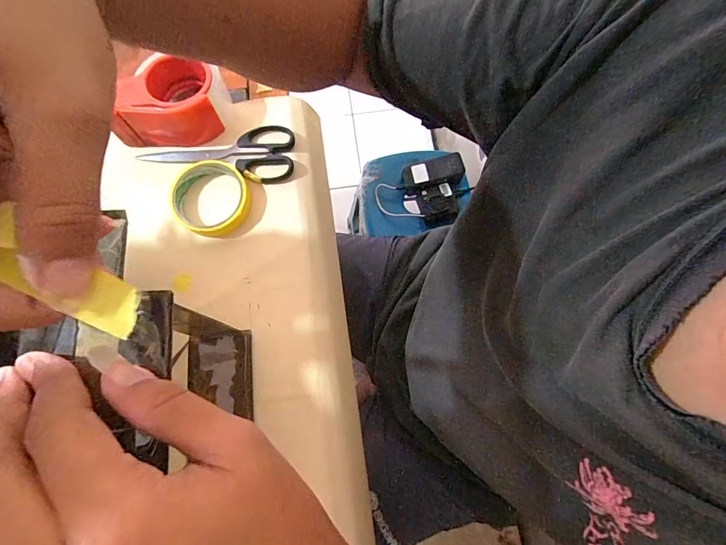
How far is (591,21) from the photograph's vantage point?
7.38 inches

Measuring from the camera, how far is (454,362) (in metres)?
0.382

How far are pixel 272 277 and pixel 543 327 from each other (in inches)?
11.02

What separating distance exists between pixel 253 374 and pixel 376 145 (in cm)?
103.7

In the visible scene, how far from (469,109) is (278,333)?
0.285 m

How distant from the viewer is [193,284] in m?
0.414

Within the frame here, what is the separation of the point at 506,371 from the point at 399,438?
0.949ft

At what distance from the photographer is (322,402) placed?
0.389m

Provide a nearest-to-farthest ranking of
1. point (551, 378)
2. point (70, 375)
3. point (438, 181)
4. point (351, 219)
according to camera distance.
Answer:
point (70, 375)
point (551, 378)
point (438, 181)
point (351, 219)

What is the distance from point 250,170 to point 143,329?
0.313m

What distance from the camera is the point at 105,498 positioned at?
110 millimetres

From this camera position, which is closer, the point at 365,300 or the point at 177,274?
the point at 177,274

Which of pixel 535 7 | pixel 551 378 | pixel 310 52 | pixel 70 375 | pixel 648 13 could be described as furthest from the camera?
pixel 310 52

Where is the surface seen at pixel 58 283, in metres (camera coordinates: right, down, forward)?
(-0.111, 0.004, 0.131)

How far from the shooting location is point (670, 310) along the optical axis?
0.568 ft

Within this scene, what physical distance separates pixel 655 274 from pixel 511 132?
127mm

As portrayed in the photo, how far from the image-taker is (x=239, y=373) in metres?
0.382

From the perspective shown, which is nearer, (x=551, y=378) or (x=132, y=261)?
(x=551, y=378)

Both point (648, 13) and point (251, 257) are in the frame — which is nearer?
point (648, 13)

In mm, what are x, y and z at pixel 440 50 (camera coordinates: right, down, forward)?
(54, -155, 252)

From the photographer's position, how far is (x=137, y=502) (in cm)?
11.3

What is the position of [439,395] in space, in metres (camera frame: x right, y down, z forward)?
(0.086, 0.140, 0.409)

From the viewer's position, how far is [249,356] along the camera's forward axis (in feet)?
1.281
